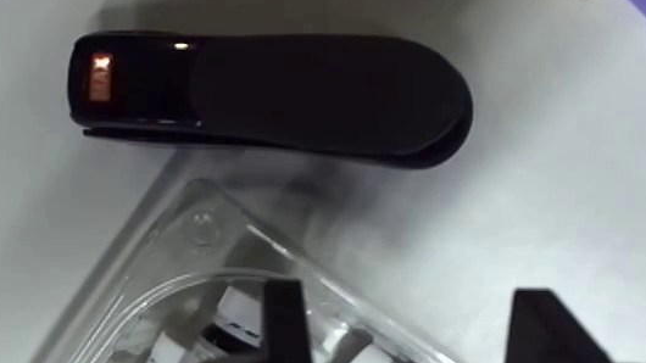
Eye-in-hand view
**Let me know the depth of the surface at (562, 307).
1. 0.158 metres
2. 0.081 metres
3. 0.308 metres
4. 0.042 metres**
1

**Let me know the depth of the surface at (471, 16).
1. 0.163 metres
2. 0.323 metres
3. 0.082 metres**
2

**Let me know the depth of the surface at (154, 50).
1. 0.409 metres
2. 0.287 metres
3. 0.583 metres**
2

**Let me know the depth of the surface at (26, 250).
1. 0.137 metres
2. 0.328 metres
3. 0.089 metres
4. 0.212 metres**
2

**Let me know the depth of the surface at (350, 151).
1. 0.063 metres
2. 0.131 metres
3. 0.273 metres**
3

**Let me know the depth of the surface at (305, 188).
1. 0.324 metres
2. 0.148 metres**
1

